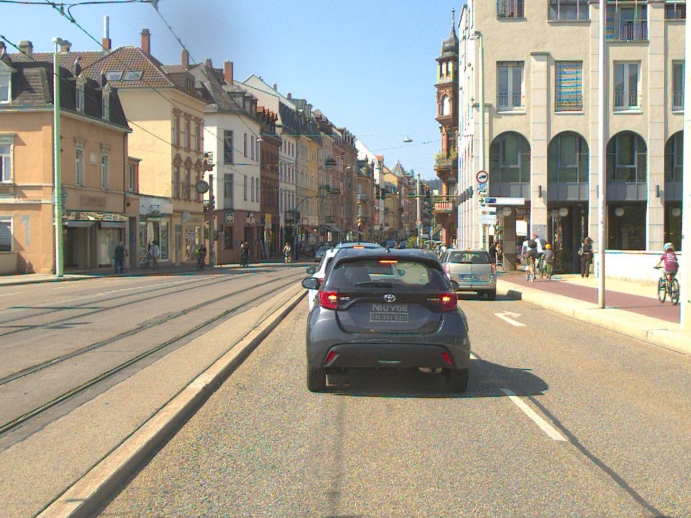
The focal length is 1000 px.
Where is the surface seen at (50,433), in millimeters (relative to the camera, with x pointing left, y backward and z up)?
(2260, -7782, -1274)

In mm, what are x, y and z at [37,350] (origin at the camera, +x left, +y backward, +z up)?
(4342, -14342, -1233)

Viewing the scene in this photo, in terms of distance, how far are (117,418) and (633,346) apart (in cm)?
972

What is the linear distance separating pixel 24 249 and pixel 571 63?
95.6ft

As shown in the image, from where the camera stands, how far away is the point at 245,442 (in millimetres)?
7896

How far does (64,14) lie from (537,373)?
32.0 ft

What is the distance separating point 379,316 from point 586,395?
2.36 metres

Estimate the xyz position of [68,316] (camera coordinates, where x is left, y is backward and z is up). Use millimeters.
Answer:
(5843, -21397, -1162)

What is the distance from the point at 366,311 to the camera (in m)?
10.3

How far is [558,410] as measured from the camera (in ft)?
31.2

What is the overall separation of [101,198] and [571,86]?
2736cm

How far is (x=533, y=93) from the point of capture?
49.0m

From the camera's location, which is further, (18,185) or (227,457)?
(18,185)

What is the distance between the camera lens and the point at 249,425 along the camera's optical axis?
865cm

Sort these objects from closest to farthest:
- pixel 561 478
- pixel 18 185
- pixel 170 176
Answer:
pixel 561 478, pixel 18 185, pixel 170 176

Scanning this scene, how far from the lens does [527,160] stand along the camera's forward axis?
49450 mm

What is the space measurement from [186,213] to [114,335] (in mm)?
57237

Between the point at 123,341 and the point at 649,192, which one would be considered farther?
the point at 649,192

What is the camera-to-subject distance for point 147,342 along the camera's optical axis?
15275 millimetres

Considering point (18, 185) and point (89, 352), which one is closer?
point (89, 352)

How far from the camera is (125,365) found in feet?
40.3

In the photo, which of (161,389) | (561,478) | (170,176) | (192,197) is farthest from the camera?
(192,197)

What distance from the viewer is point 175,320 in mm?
20050
